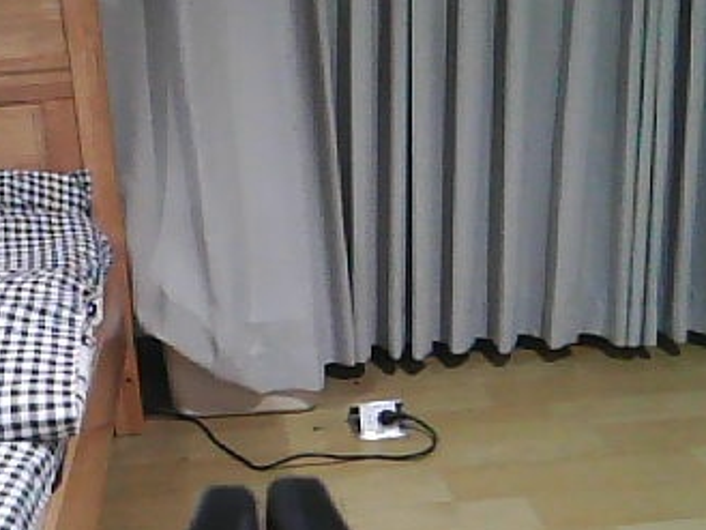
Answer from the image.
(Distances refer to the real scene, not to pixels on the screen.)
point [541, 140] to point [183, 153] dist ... 0.83 meters
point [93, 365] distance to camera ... 1.52 meters
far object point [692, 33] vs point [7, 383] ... Point [692, 33]
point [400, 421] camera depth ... 2.32 meters
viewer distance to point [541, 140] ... 2.50 meters
